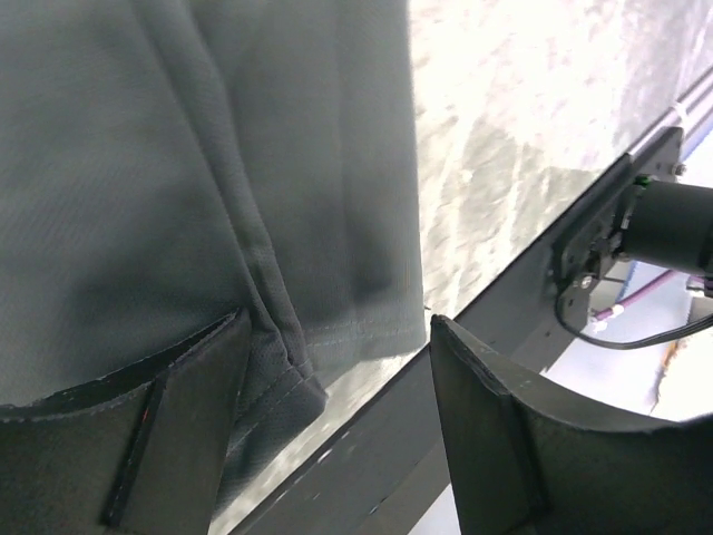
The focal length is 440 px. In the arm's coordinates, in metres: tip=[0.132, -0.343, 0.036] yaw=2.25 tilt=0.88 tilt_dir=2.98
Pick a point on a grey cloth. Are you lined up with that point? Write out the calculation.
Grey cloth: at (206, 155)
Spot straight below the gripper: (289, 296)
Error right in the picture: about -0.027 m
Error up in the picture: about 0.055 m
Picture right, in the arm's axes = (cos(yaw), sin(yaw)) = (cos(2.25), sin(2.25)) = (-0.628, 0.778)
Picture up, in the arm's axes = (-sin(yaw), cos(yaw)) = (-0.778, -0.628)
Move = error right * picture right + error up * picture up = -0.027 * (-0.628, 0.778) + 0.055 * (-0.778, -0.628) = (-0.026, -0.056) m
Target = tip + move = (0.132, -0.343) + (-0.026, -0.056) = (0.106, -0.399) m
Length of the move = sqrt((-0.026)^2 + (-0.056)^2) = 0.062 m
Lined up (within 0.02 m)? 0.062 >= 0.02, so no
